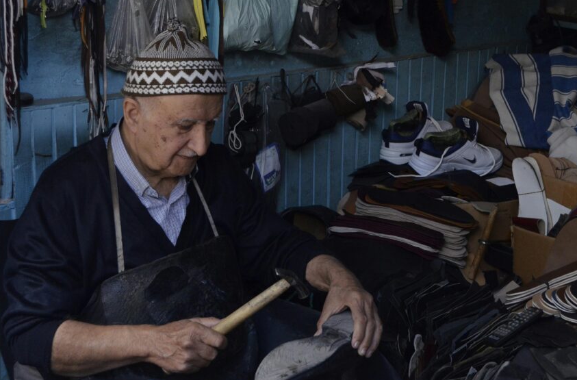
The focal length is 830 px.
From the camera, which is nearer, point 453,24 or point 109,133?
point 109,133

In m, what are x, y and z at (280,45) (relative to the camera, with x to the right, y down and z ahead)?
(-0.04, -0.67, 3.85)

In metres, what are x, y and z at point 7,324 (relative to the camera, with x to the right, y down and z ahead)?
(-0.72, 0.34, 2.12)

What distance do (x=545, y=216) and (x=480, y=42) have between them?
62.7 inches

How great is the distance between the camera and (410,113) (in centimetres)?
452

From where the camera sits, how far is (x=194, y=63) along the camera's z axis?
2296 mm

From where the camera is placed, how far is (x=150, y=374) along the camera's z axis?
221cm

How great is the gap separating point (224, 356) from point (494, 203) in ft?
7.10

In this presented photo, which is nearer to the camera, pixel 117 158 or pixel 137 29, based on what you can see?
pixel 117 158

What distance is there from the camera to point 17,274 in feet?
7.08

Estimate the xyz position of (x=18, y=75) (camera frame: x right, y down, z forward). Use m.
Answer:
(-0.99, -0.42, 3.03)

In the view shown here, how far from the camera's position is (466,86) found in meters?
5.14

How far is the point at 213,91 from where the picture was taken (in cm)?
233

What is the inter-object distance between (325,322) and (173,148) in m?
0.64

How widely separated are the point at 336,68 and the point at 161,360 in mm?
2505

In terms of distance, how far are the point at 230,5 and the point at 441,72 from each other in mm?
1852

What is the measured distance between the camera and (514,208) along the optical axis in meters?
4.16

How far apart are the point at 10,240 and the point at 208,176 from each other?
666mm

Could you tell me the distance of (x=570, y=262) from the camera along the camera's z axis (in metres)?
3.57

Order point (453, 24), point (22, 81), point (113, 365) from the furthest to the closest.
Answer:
point (453, 24), point (22, 81), point (113, 365)

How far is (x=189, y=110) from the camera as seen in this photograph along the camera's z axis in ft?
7.54

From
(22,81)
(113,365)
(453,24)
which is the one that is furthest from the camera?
(453,24)

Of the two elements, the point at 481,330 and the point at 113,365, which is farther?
the point at 481,330
